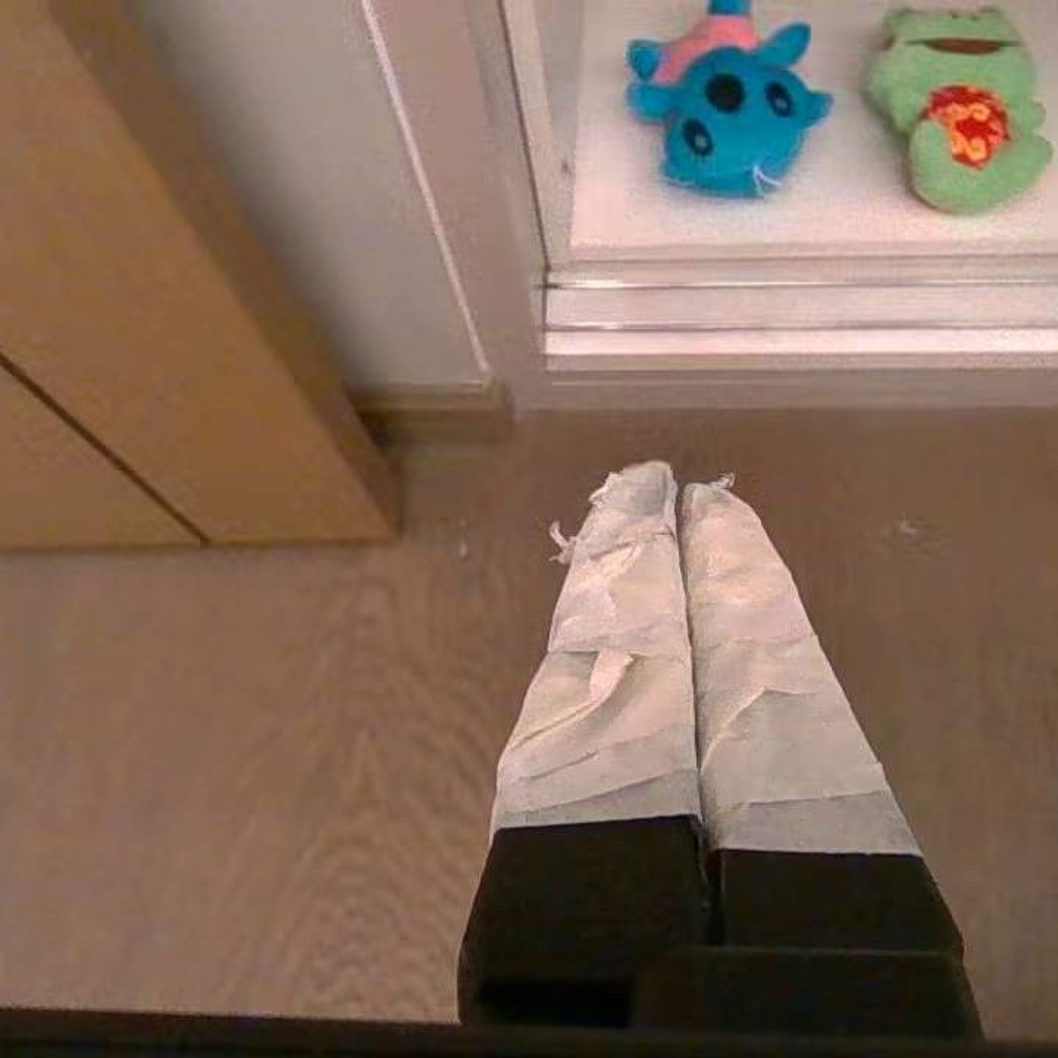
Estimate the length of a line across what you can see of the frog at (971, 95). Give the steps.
Real span ≈ 10.9 cm
Edge pixels: (900, 132), (1033, 64)
Span in pixels = √((1033 - 900)² + (132 - 64)²) = 149 px
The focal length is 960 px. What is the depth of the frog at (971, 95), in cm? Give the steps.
Distance = focal length × real span / span in pixels = 960 × 10.9 / 149 = 70.2 cm
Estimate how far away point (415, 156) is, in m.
0.535
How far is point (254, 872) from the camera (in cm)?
66.4
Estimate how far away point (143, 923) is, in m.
0.657
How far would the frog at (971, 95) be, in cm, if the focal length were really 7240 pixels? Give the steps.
Distance = focal length × real span / span in pixels = 7240 × 10.9 / 149 = 529.6 cm
